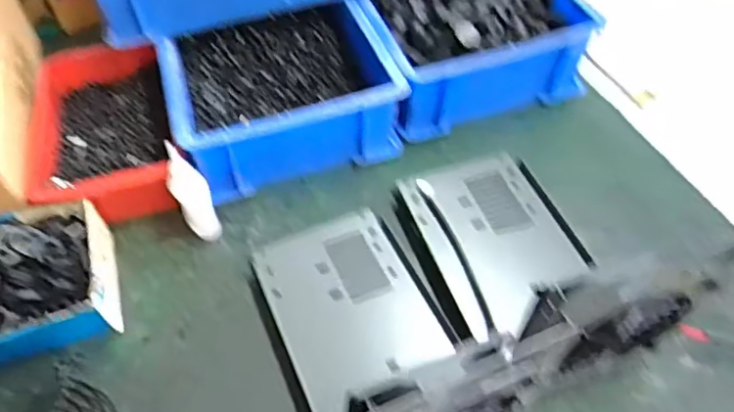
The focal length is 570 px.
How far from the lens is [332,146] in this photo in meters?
0.52

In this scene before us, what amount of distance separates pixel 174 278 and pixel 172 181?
82 millimetres

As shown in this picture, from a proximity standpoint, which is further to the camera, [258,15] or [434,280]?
[258,15]

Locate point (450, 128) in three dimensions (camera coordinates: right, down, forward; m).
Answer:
(0.080, -0.076, 0.566)

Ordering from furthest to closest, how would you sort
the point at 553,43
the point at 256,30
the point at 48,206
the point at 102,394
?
the point at 256,30, the point at 553,43, the point at 48,206, the point at 102,394

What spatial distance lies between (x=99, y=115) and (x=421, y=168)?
322 millimetres

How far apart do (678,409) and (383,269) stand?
0.22 meters

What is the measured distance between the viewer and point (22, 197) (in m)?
0.44

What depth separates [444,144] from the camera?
0.56 meters

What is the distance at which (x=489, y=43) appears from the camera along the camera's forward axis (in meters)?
0.53

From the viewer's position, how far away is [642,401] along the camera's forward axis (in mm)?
419

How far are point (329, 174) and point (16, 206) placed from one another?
270mm

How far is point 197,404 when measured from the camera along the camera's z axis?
0.41 m

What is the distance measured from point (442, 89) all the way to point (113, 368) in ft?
1.18

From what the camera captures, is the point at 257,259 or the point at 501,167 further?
the point at 501,167

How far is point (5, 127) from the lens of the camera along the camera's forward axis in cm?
44.6

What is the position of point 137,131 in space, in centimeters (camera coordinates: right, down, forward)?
(-22.4, -7.3, 53.4)

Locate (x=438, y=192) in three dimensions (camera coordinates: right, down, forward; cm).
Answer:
(6.1, -1.2, 50.6)

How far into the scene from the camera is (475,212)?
1.620ft

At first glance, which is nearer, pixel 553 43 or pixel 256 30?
pixel 553 43

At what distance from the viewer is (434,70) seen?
0.50 m

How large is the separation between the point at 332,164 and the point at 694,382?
32.5 cm

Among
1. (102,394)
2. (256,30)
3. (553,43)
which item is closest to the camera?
(102,394)
